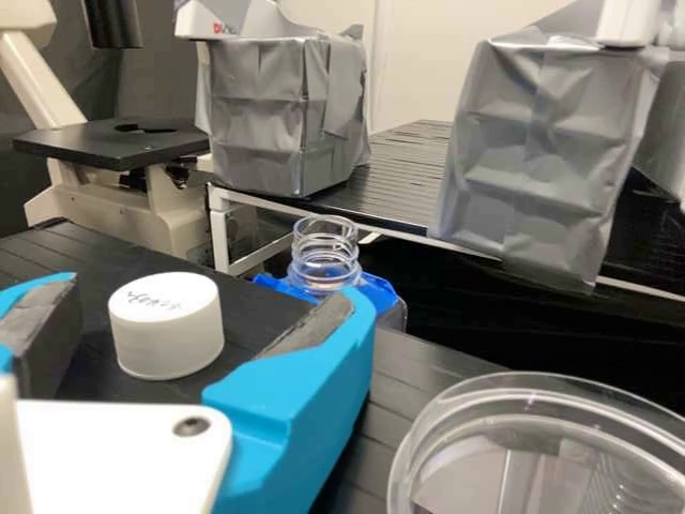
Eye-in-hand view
What's the depth to the spot at pixel (x=284, y=101), in millimeters? A rough figure will do. Don't use digits.
Answer: Three hundred thirty-eight millimetres.
What's the depth to the spot at pixel (x=659, y=136), in millimeters? A rough figure will do. Don't use digits.
Answer: Two hundred seventy-five millimetres.
What's the depth to the spot at pixel (x=539, y=64), in millimeters? A rough figure will do. Don't use digits.
Answer: Two hundred twenty-seven millimetres.
